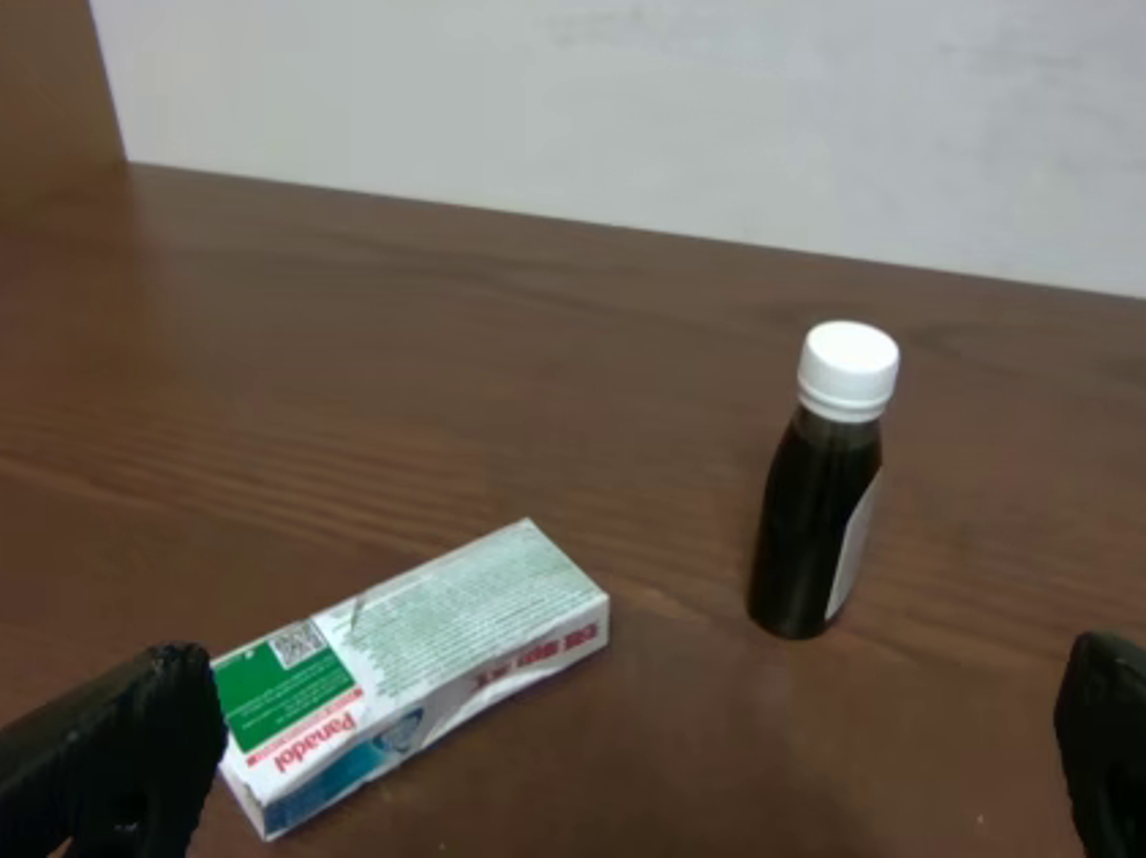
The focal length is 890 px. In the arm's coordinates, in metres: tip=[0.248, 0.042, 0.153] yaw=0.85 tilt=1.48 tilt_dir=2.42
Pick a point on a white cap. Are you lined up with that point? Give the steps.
White cap: pixel (850, 350)
Spot straight below the gripper: below the image
Gap right in the image ≈ 0.076 m
Gap up in the image ≈ 0.173 m
Image right, in the arm's axes = (cos(yaw), sin(yaw)) = (cos(0.85), sin(0.85)) = (0.660, 0.751)
Image up, in the arm's axes = (-sin(yaw), cos(yaw)) = (-0.751, 0.660)
Move = gap right × image right + gap up × image up = 0.076 × (0.660, 0.751) + 0.173 × (-0.751, 0.660) = (-0.080, 0.171) m
New position = tip + move = (0.248, 0.042) + (-0.080, 0.171) = (0.168, 0.213) m
Distance to move = √((-0.080)² + 0.171²) = 0.189 m
Lined up (within 0.02 m)? 0.189 ≥ 0.02, so no
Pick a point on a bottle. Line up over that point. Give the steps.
Bottle: pixel (820, 488)
Spot straight below the gripper: below the image
Gap right in the image ≈ 0.073 m
Gap up in the image ≈ 0.163 m
Image right, in the arm's axes = (cos(yaw), sin(yaw)) = (cos(0.85), sin(0.85)) = (0.660, 0.751)
Image up, in the arm's axes = (-sin(yaw), cos(yaw)) = (-0.751, 0.660)
Move = gap right × image right + gap up × image up = 0.073 × (0.660, 0.751) + 0.163 × (-0.751, 0.660) = (-0.074, 0.162) m
New position = tip + move = (0.248, 0.042) + (-0.074, 0.162) = (0.174, 0.204) m
Distance to move = √((-0.074)² + 0.162²) = 0.178 m
Lined up already (within 0.02 m)? 0.178 ≥ 0.02, so no
